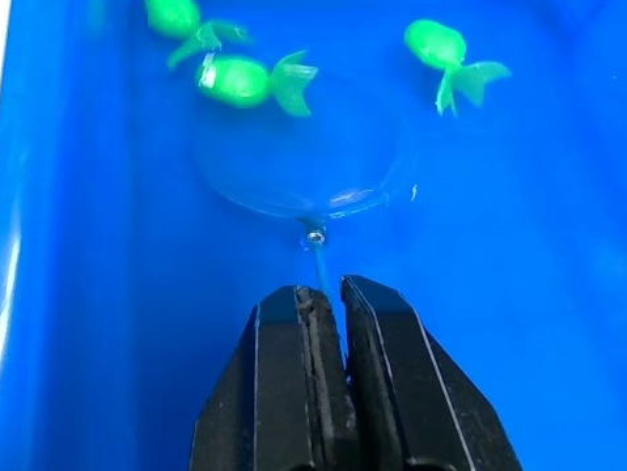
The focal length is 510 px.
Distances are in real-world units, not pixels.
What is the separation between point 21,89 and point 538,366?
153 mm

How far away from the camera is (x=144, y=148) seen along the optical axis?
0.550 ft

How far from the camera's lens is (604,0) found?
0.645 feet

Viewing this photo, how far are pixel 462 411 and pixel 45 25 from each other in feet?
0.317

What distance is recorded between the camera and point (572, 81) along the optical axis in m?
0.208

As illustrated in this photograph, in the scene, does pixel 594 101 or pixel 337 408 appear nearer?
pixel 337 408

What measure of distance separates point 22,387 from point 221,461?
0.034 metres

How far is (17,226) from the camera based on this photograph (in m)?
0.076

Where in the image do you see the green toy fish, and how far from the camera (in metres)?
[249,79], 0.170 metres

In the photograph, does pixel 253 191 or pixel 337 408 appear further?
pixel 253 191

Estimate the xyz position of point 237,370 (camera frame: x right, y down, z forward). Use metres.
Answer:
(-0.010, 0.018, 0.067)

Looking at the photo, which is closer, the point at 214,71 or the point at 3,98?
the point at 3,98

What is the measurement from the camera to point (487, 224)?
0.177 m

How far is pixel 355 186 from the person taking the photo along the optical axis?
0.170m

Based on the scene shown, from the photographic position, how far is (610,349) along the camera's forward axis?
165mm

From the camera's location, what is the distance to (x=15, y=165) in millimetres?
80

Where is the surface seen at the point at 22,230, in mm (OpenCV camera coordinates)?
(-44, -1, 77)

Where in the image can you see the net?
[308, 170]

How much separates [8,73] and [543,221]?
0.165 metres
